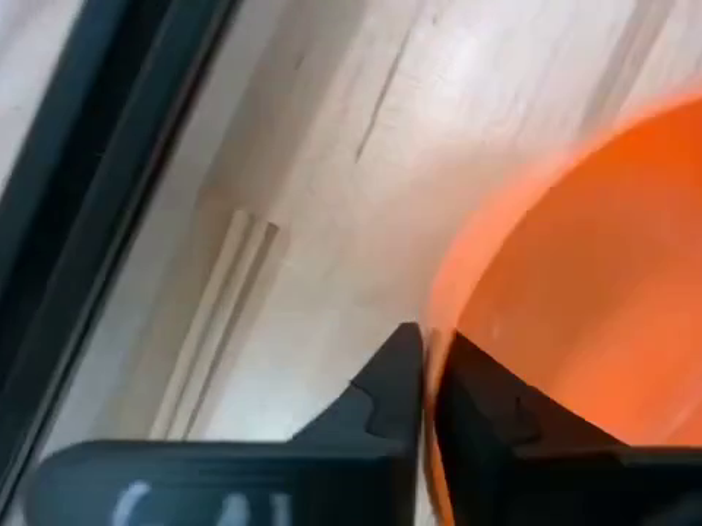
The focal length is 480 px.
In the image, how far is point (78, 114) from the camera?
0.097m

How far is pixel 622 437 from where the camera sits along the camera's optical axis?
0.446ft

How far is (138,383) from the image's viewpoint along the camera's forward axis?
11.8 centimetres

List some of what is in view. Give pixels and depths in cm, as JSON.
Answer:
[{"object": "orange-red mini bowl", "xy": [650, 263], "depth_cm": 12.9}]

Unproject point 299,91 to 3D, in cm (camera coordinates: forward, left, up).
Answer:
(11.0, 1.2, 3.9)

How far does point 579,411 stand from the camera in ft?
0.441

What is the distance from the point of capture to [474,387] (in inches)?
2.86

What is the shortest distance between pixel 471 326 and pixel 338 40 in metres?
0.077

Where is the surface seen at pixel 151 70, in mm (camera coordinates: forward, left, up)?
(101, 41, 40)

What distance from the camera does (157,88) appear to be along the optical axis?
4.02 inches

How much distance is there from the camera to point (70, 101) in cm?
9.6

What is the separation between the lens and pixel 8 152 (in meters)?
0.098

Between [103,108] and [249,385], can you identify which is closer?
[103,108]

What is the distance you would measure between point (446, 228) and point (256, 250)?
0.156 feet

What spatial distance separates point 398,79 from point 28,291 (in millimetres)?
92

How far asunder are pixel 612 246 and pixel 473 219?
43mm
